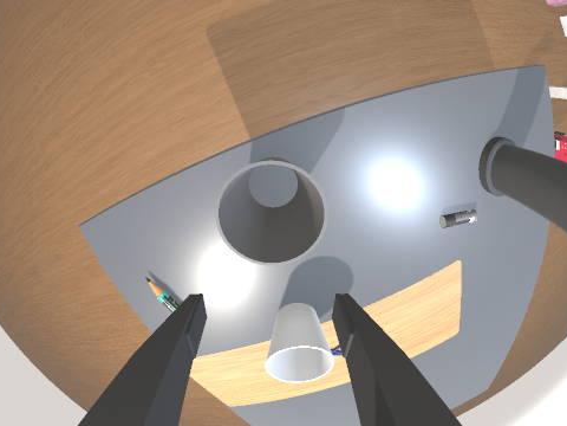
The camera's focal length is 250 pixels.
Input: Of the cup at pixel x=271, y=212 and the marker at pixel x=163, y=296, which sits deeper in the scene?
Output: The more distant is the marker.
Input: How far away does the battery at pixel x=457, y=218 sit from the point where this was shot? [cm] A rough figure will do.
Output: The depth is 30 centimeters.
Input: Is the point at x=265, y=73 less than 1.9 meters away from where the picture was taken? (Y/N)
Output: Y
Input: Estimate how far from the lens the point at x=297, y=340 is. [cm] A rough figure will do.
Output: The depth is 28 centimeters.
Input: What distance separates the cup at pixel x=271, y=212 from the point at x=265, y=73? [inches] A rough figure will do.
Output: Just about 31 inches.
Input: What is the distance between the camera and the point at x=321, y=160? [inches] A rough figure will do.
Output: Maybe 11 inches.
